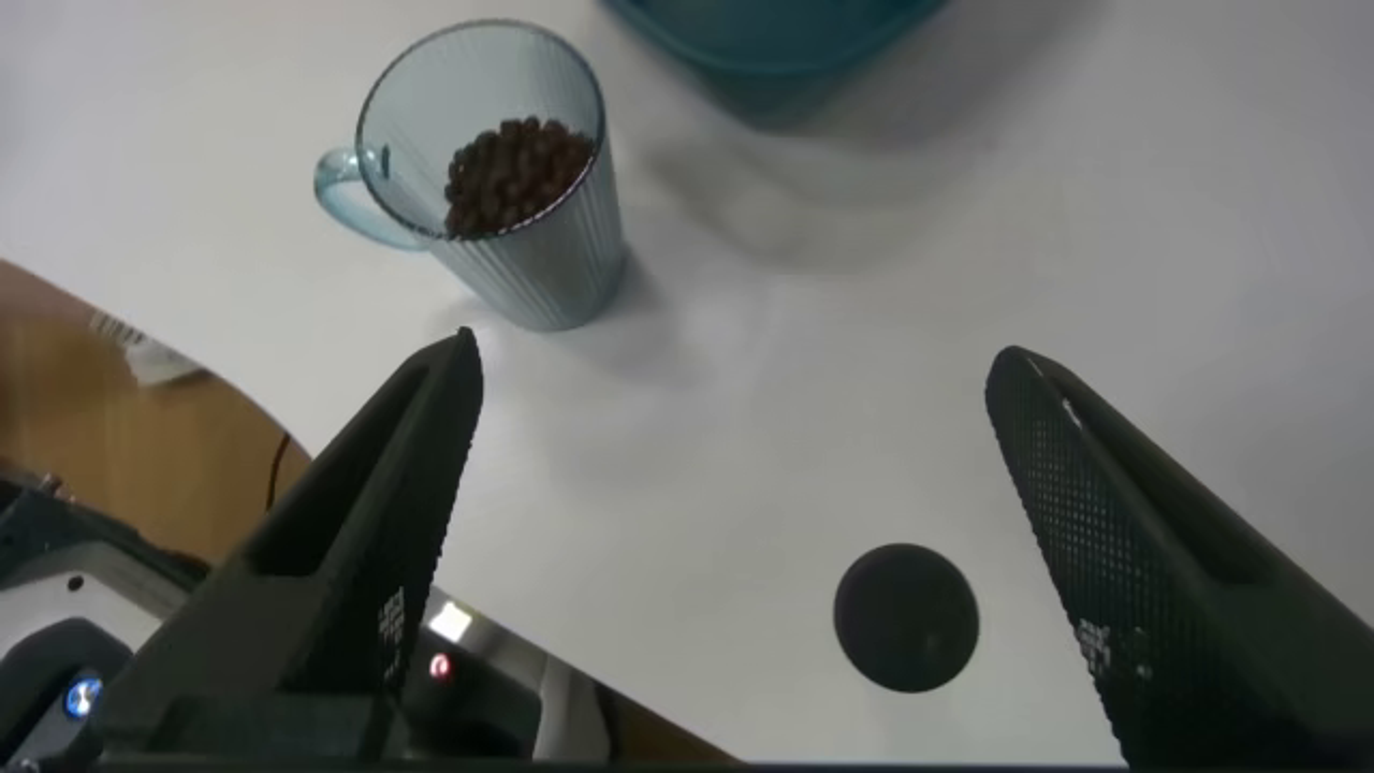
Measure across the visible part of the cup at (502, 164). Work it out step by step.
Real size: about 8.6 cm
Edges: (444, 265), (570, 47)
Size in pixels = sqrt((570 - 444)^2 + (265 - 47)^2) = 252 px
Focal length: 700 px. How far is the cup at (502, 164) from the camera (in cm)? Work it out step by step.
Depth = focal length * real size / size in pixels = 700 * 8.6 / 252 = 23.9 cm
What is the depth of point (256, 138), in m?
0.364
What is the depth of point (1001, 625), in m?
0.284
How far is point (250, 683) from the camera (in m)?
0.064
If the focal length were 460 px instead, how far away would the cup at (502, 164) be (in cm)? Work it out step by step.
Depth = focal length * real size / size in pixels = 460 * 8.6 / 252 = 15.7 cm
